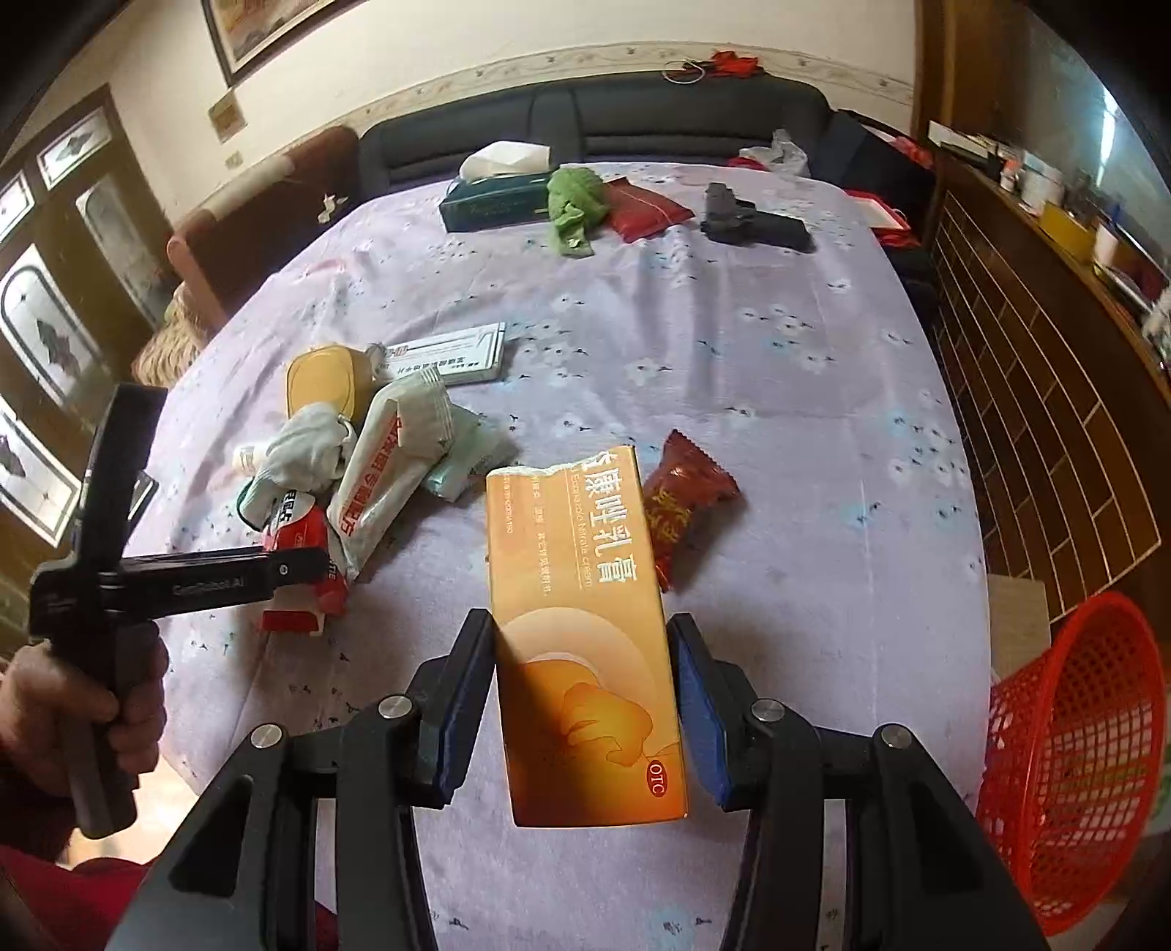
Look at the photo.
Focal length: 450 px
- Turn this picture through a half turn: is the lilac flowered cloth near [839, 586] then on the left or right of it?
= left
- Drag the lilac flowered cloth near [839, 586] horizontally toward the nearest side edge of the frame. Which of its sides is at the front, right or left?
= right
